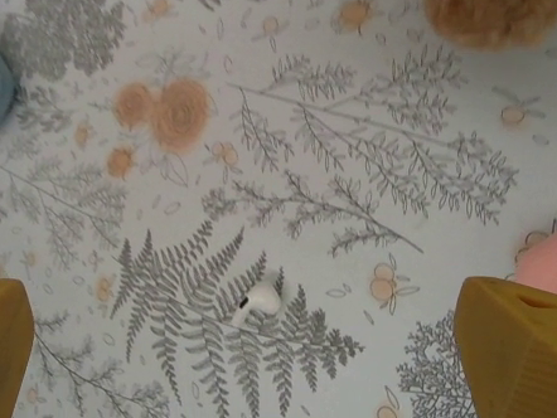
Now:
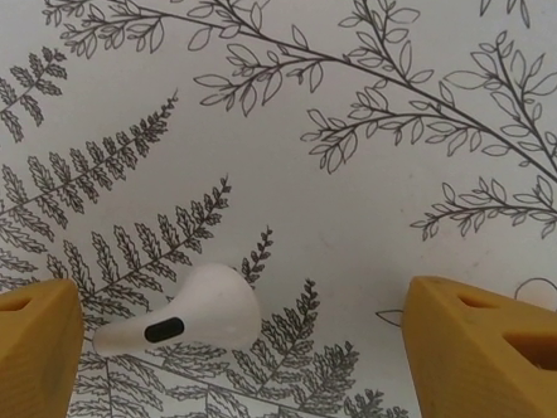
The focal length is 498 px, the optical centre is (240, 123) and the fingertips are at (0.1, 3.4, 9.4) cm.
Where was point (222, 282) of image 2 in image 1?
[263, 285]
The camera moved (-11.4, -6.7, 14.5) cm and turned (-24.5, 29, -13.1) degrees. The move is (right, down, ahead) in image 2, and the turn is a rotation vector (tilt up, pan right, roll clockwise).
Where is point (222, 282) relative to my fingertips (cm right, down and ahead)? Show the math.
Match in image 1: (263, 285)
Lens distortion: small
With the camera's turn undone = (263, 285) rotated by (24.5, -29, 13.1) degrees = (-20, 39)
Parallax in y = 39 - 282 = -243 px
Pixels from centre = 39 - 123 = -84 px
Depth = (focal length * move down - pixels from centre * move ahead) / parallax = (498 * (-6.7) - (-84) * 14.5) / (-243) = (-3336.6 - (-1218)) / (-243) = -2118.6 / (-243) = 8.7 cm
Right of the camera = (x - centre x) * depth / focal length = (222 - 240) * 8.7 / 498 = -0.3 cm
Down from the camera = (y - centre y) * depth / focal length = (282 - 123) * 8.7 / 498 = 2.8 cm
From the fingertips = (right, down, depth) - fingertips = (-0.3, 2.8, 8.7) - (0.1, 3.4, 9.4) = (-0.4, -0.6, -0.7) cm
Between the fingers? yes
